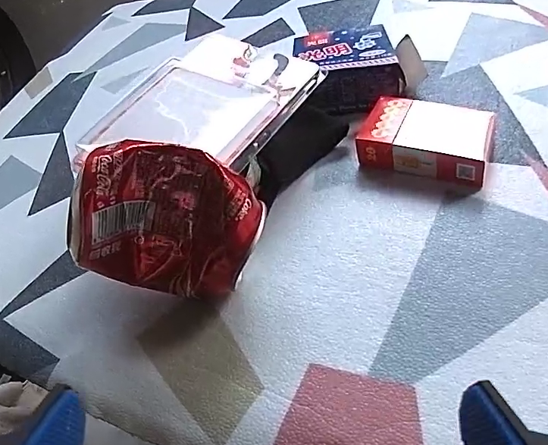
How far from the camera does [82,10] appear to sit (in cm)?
118.0

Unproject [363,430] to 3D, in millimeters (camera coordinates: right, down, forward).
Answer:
(42, 96, 199)

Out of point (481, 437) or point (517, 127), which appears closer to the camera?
point (481, 437)

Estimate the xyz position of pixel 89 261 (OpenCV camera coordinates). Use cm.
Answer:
(-9.6, 1.9, 22.9)

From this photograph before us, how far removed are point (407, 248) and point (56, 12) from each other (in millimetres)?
1313

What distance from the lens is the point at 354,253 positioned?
27.0 centimetres

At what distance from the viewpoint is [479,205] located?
270 mm

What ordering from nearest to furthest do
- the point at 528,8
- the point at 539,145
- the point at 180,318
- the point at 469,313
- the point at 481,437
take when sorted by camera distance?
the point at 481,437 → the point at 469,313 → the point at 180,318 → the point at 539,145 → the point at 528,8

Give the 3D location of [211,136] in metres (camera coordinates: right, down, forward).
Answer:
(-0.038, -0.053, 0.281)

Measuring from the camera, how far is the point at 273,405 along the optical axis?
218mm

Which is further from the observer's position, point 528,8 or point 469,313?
point 528,8

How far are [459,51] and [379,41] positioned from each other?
3.88 inches

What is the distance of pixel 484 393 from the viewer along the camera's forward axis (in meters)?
0.097

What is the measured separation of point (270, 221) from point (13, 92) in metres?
1.108

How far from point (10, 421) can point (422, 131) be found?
0.839 m

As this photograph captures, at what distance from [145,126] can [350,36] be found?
0.648 ft

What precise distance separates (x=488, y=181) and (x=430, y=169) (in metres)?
0.040

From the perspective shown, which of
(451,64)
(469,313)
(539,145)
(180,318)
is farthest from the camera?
(451,64)

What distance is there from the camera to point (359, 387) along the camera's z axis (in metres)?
0.214

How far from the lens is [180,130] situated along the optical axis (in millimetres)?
285

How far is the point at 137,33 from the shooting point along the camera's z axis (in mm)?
619

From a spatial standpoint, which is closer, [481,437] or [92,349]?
[481,437]

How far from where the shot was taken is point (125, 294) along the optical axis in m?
0.291
